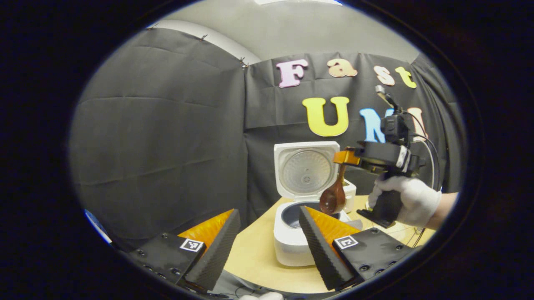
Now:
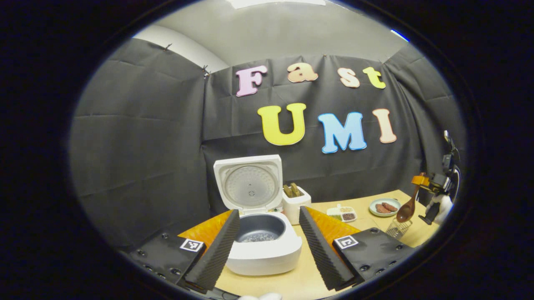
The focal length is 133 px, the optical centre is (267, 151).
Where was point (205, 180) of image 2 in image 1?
[246, 168]
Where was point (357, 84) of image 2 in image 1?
[392, 82]
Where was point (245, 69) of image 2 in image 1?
[285, 62]
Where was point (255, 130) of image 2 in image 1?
[299, 120]
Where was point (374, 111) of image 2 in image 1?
[408, 109]
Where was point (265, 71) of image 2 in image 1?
[306, 65]
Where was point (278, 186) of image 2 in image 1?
[333, 172]
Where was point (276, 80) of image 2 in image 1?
[317, 74]
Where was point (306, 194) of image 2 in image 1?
[351, 184]
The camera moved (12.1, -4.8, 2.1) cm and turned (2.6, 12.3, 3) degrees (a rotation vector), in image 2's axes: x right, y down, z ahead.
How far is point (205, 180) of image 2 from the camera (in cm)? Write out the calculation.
In image 1: (246, 168)
Lens distortion: too large to triangulate
Depth by eye ≈ 102.9 cm
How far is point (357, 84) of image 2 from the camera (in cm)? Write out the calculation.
In image 1: (392, 82)
Lens distortion: too large to triangulate
Depth by eye ≈ 83.1 cm
